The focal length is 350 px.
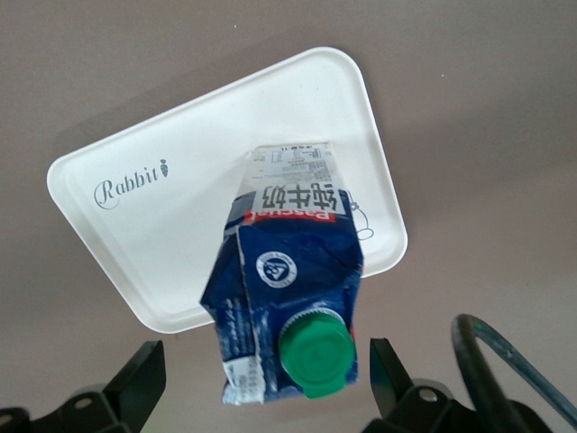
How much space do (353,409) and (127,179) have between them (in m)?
0.399

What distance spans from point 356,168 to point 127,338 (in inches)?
13.14

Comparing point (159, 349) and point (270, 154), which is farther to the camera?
point (270, 154)

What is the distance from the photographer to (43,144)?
1.052 feet

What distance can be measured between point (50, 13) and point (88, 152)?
4.36 inches

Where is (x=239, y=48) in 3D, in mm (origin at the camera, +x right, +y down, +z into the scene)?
(-42, -138, 283)

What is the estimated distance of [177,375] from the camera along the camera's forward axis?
0.441m

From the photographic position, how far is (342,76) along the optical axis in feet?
0.938

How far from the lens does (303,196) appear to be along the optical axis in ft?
0.582

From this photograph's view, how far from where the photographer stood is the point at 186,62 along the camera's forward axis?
0.288 m

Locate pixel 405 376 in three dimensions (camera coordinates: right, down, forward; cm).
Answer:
(3.9, 5.4, 11.7)

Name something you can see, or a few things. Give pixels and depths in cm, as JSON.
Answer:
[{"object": "tray", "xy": [162, 244], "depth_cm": 35.9}, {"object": "milk", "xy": [288, 289], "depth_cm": 13.1}]

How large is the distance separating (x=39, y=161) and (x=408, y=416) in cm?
37.3

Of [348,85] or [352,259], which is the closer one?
[352,259]

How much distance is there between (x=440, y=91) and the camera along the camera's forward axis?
0.957 feet

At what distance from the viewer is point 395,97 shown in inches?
11.61

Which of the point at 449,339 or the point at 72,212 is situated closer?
the point at 72,212

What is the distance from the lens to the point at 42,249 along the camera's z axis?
367 millimetres
